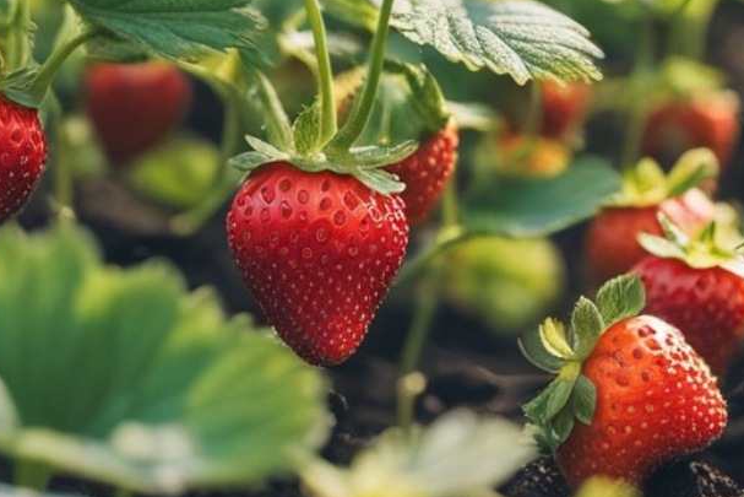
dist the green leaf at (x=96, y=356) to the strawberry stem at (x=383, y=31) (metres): 0.087
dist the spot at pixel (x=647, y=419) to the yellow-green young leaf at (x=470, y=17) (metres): 0.082
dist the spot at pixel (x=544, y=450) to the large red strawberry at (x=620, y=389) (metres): 0.019
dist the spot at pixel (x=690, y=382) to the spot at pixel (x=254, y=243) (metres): 0.076
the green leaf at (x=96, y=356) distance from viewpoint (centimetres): 31.8
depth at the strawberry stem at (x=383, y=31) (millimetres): 377
